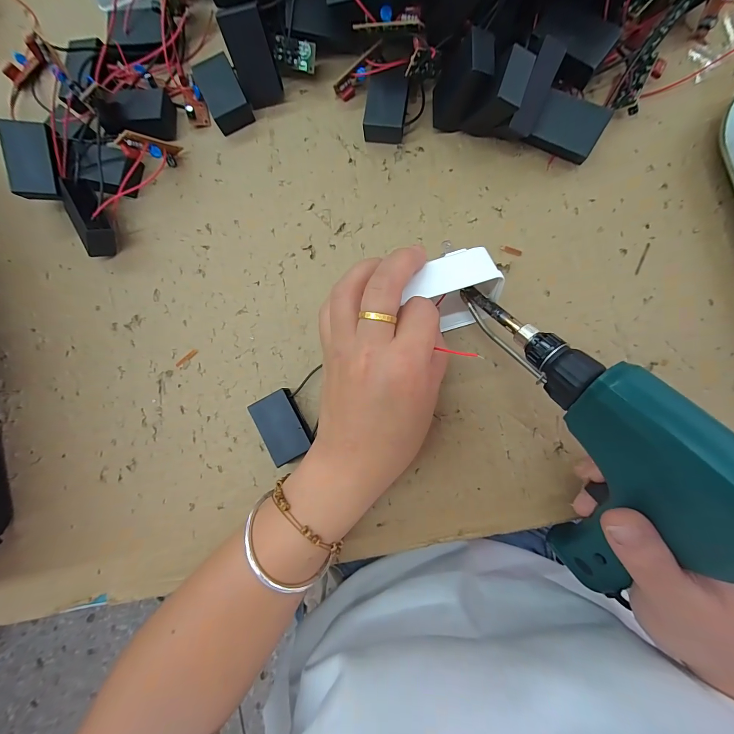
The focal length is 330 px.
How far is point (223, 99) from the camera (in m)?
0.243
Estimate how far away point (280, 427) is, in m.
0.225
